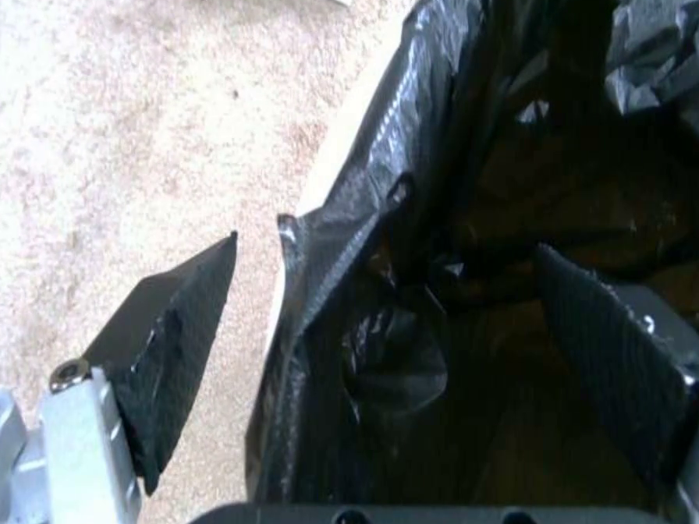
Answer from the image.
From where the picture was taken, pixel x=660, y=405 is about 8.0 cm away.
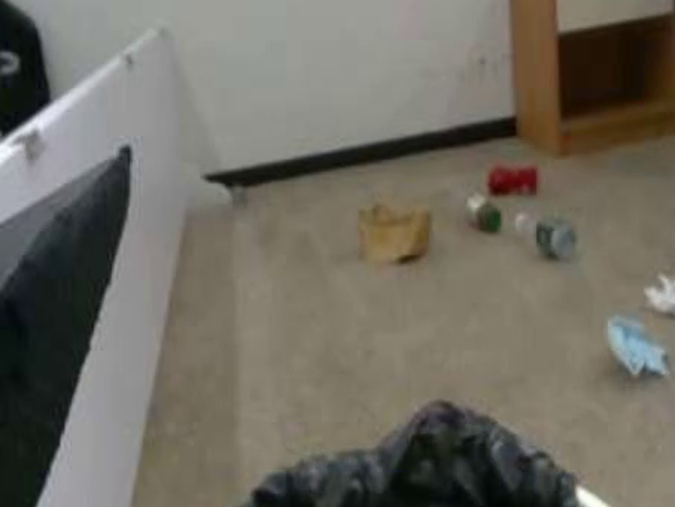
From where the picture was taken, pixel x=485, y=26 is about 227.0 cm away.
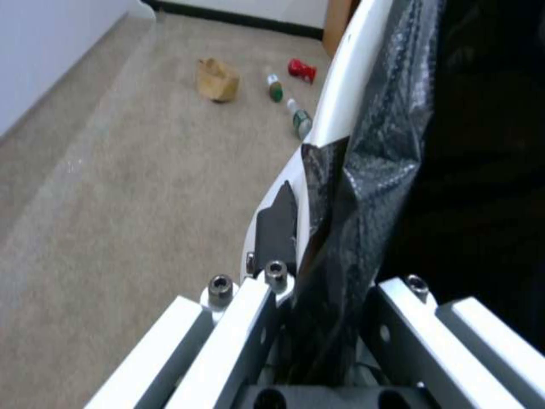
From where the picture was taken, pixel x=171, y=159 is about 74.8 cm away.
